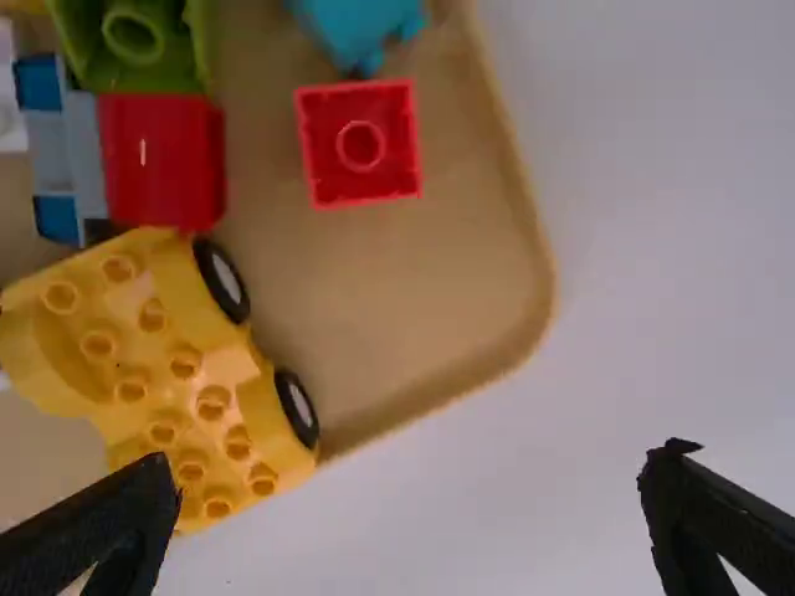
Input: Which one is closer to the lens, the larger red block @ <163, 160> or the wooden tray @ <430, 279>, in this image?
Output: The closer one is the larger red block.
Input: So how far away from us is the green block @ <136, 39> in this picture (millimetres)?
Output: Approximately 119 millimetres.
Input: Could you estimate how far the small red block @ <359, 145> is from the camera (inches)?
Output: The camera is 5.3 inches from the small red block @ <359, 145>.
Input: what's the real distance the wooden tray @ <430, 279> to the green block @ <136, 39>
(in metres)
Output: Straight line: 0.108 metres.
